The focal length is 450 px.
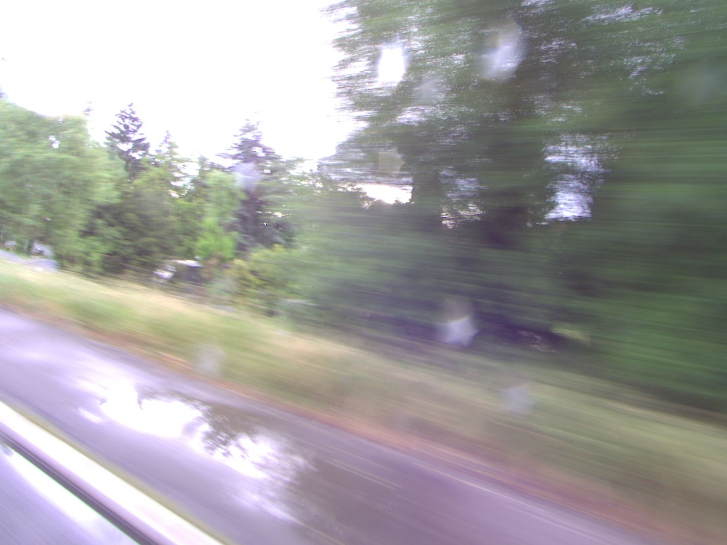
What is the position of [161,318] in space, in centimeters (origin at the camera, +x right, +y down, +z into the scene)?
(-262, 58, 581)

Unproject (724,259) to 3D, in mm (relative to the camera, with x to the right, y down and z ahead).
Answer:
(2866, -97, 3543)

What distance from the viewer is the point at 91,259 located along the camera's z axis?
19.0 metres

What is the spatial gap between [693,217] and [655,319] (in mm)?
849

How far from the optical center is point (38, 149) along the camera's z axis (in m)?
15.4

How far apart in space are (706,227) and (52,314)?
373 inches

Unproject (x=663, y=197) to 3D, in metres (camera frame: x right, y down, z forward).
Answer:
(1.83, -0.44, 2.74)

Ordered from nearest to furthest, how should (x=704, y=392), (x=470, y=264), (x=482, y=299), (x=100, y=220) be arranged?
(x=704, y=392)
(x=470, y=264)
(x=482, y=299)
(x=100, y=220)

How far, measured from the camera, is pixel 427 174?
15.8ft

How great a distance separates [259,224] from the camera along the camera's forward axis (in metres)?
30.6

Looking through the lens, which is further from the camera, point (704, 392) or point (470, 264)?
point (470, 264)

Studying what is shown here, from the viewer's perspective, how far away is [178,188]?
28553mm

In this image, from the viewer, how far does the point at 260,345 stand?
518 cm

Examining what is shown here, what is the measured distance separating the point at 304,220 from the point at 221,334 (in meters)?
1.71

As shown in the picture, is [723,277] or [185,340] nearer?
[723,277]

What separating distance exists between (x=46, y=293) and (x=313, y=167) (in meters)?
4.53

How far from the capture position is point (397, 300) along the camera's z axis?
16.7 ft

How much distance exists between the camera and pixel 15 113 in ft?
51.3

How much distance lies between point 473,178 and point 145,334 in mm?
5022

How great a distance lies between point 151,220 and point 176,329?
14.6m

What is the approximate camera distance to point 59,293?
7320 mm

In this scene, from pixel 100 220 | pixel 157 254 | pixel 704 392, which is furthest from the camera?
pixel 157 254
